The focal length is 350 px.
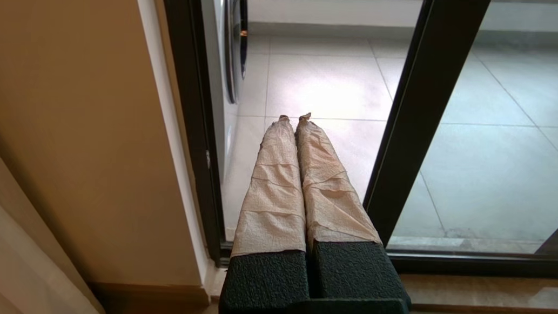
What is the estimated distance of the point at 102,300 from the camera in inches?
43.11

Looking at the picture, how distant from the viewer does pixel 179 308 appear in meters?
1.088

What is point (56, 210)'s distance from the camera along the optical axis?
0.851 m

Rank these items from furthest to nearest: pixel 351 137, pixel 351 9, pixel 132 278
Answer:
pixel 351 9
pixel 351 137
pixel 132 278

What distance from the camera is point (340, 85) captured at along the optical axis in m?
1.992

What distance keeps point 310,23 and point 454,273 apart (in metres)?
1.875

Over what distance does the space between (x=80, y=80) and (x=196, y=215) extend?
0.473m

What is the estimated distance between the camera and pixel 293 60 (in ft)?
7.145

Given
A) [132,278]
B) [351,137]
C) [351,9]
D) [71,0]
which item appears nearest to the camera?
[71,0]

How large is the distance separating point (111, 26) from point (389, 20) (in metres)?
2.262

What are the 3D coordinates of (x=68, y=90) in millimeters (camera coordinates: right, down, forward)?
(-358, -113, 581)

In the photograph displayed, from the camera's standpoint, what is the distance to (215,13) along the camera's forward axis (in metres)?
0.928

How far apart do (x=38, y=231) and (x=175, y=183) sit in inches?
15.36

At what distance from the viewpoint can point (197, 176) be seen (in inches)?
32.91

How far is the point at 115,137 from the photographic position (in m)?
0.645

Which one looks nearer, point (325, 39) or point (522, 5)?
point (522, 5)

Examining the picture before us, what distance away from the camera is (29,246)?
0.779 meters

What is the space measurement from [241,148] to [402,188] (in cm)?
92.2

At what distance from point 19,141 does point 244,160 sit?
943 millimetres

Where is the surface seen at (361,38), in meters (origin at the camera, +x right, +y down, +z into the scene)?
(0.551, -0.796, 2.368)

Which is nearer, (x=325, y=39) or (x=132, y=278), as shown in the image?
(x=132, y=278)

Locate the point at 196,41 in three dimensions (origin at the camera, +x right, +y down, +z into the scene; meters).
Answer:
(-0.142, -0.201, 0.602)

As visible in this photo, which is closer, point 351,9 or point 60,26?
point 60,26
